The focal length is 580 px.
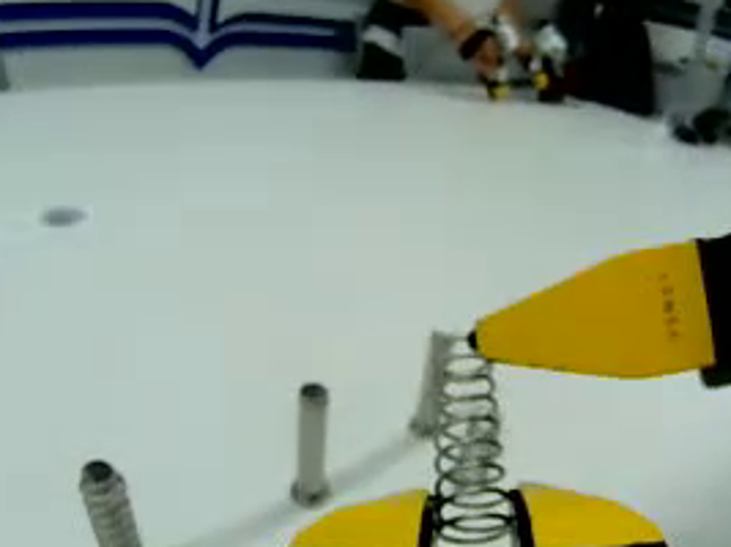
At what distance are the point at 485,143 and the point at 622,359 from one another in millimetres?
834

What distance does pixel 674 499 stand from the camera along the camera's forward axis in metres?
0.245

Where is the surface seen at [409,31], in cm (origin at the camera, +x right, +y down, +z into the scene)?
(10.3, -63.3, 142.4)

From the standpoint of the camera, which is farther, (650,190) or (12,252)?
(650,190)

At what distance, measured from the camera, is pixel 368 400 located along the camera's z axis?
30.5 centimetres

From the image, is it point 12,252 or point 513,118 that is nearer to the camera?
point 12,252

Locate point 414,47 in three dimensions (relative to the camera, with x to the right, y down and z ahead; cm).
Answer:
(11.9, -59.0, 143.4)

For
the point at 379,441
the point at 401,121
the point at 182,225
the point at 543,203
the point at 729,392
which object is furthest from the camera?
the point at 401,121

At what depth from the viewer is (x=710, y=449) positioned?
0.913 ft

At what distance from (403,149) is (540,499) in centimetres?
72.6

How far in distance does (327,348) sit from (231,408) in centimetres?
7.8

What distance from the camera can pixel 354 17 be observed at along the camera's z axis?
2.544 metres

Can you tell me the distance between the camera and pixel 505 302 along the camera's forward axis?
16.68 inches

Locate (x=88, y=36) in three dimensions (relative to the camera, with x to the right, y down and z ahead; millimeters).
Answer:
(-1064, -837, 1861)

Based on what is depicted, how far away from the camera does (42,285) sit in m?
0.352

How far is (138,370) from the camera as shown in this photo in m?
0.298

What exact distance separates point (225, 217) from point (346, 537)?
434 millimetres

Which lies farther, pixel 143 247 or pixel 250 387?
pixel 143 247

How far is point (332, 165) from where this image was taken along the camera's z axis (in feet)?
2.233

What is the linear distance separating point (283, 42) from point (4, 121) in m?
1.897

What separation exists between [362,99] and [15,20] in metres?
1.472

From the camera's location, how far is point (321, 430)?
218mm

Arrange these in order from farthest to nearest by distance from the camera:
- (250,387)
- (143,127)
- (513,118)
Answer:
(513,118)
(143,127)
(250,387)
